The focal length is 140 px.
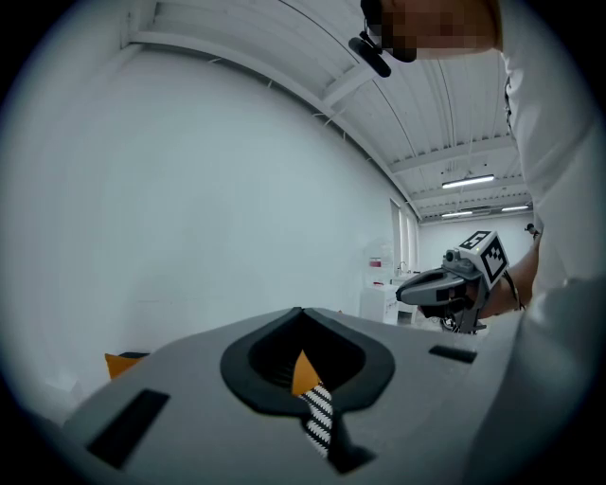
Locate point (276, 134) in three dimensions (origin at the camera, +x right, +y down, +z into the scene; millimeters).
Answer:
(-214, -873, 1017)

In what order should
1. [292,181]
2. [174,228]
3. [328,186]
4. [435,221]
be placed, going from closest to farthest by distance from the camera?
[174,228] < [292,181] < [328,186] < [435,221]

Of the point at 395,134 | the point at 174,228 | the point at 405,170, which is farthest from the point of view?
the point at 405,170

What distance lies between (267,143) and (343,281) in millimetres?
1438

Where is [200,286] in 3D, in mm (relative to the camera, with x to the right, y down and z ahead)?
(-532, 246, 627)

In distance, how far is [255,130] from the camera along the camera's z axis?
891 mm

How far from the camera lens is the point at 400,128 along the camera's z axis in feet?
5.039

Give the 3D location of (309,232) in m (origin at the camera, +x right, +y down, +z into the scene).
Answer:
(0.051, -0.055, 1.158)

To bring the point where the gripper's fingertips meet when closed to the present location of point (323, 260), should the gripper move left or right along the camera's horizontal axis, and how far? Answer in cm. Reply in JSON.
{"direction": "right", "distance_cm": 17.3}

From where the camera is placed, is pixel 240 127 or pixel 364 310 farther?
pixel 364 310

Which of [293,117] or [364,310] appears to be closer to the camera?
[293,117]

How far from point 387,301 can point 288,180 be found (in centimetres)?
154.1

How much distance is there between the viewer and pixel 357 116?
1.491 meters

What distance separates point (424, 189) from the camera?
330.1cm

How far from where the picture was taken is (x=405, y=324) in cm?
198.7

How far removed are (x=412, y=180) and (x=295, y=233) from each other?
143.78 inches

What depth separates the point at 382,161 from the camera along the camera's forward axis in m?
2.110

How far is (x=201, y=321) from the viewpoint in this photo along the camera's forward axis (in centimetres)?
59.8

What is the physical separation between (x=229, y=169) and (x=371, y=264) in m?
1.662

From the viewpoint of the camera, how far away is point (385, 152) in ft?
6.972

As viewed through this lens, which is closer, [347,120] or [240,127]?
[240,127]

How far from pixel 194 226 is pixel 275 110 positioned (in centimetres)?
120.7

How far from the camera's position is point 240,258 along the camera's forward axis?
79.1 centimetres

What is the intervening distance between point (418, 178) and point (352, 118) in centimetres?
251.5

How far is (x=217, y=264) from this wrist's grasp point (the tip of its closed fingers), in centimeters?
76.1

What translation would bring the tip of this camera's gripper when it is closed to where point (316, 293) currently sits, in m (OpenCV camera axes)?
(0.109, 0.404, 1.049)

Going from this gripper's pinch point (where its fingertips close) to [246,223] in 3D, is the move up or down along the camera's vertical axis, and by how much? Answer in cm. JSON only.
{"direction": "up", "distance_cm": 15.2}
